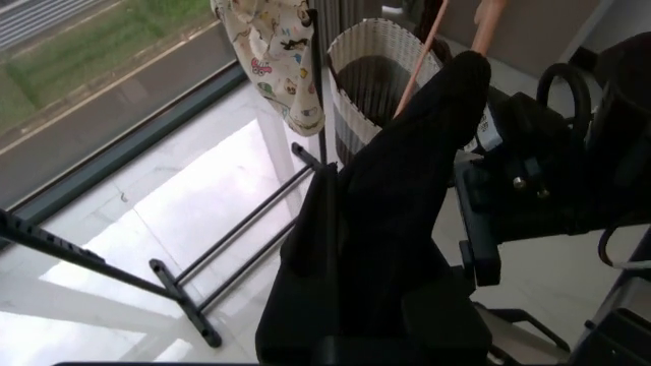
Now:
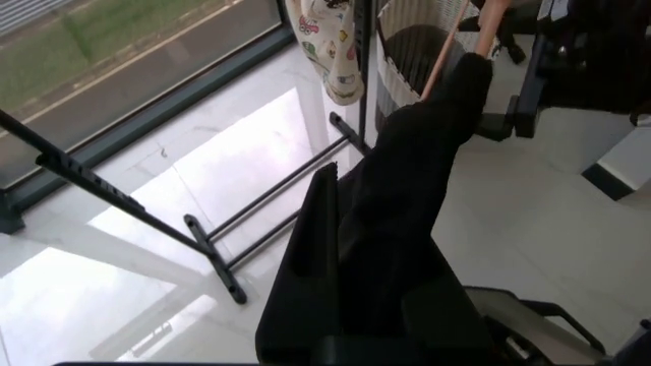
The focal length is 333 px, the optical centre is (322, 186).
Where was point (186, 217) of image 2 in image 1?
[152, 261]
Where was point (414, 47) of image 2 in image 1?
[367, 75]
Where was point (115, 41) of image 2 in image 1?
[66, 87]
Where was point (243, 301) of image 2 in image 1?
[218, 344]
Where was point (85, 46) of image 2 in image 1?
[33, 94]
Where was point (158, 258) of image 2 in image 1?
[123, 308]
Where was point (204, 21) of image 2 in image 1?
[160, 62]
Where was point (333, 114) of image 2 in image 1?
[294, 144]
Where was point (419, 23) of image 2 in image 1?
[367, 55]
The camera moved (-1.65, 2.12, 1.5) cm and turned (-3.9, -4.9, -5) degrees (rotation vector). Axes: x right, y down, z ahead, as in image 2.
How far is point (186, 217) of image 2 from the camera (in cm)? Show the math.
Same point in image 1: (152, 261)
Lens distortion: small
Corrected for the turn = (152, 261) rotated by (3.9, 4.9, 5) degrees = (184, 222)
Disparity in y = 222 - 217 = 5 px, too small to triangulate
Estimated depth ≈ 118.3 cm
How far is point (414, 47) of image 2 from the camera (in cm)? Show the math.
Same point in image 1: (367, 75)
Lens distortion: small
Corrected for the turn = (367, 75) rotated by (3.9, 4.9, 5) degrees = (409, 53)
Disparity in y = 53 - 47 = 6 px, too small to triangulate
Estimated depth ≈ 124.8 cm
